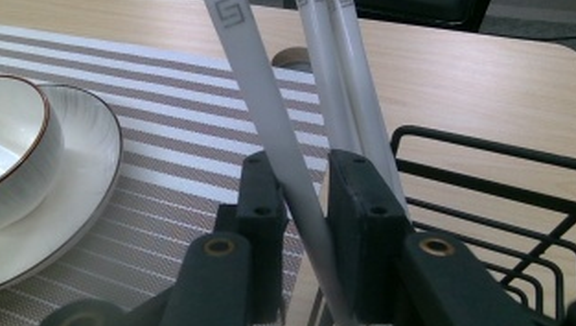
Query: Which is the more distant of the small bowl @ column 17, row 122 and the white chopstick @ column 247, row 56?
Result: The small bowl
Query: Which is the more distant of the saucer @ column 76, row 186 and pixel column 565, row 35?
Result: Pixel column 565, row 35
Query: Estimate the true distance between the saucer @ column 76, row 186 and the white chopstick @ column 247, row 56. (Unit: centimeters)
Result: 27.4 cm
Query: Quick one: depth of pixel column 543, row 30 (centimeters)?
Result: 142.7 cm
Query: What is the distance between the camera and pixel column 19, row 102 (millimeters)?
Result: 272 mm
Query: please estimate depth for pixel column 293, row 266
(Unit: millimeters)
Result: 259 mm
